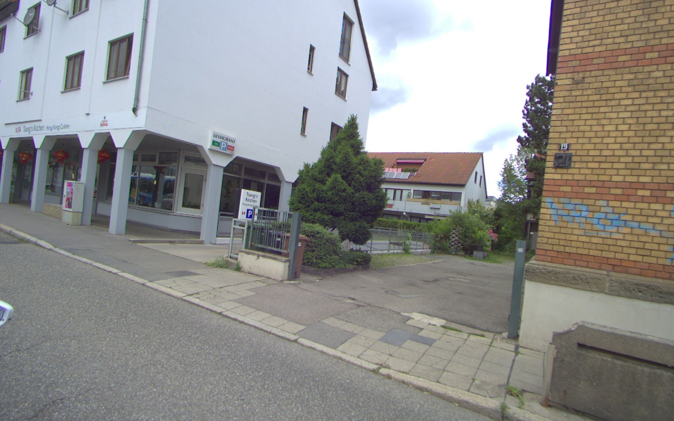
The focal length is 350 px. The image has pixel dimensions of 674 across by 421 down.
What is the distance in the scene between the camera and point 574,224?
4533 millimetres

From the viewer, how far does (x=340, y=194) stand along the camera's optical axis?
9.50 m

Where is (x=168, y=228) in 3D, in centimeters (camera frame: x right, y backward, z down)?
(-650, -1325, 30)

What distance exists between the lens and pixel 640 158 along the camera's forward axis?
4.23m

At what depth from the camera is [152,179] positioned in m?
22.4

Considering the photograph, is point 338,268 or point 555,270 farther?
point 338,268

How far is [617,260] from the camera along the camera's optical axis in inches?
169

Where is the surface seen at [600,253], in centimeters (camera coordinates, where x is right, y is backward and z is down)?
(332, -439, 41)

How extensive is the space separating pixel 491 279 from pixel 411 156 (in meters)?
33.1

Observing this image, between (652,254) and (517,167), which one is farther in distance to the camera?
(517,167)

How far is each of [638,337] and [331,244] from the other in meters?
5.72

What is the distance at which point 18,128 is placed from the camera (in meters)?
15.5

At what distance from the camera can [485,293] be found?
854 cm

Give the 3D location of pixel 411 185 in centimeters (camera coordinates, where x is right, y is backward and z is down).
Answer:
(794, -3759, -363)

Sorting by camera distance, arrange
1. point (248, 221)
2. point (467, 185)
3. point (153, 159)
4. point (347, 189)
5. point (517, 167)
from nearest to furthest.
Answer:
1. point (248, 221)
2. point (347, 189)
3. point (153, 159)
4. point (467, 185)
5. point (517, 167)

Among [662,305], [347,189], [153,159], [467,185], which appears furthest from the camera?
[467,185]

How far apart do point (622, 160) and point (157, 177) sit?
79.1 ft

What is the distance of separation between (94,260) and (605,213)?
29.7 ft

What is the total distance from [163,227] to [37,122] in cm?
713

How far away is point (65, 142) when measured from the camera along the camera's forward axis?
15.7 metres

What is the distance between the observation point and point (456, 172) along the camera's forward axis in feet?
120

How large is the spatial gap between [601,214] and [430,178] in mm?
33366

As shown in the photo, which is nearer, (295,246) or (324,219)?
(295,246)
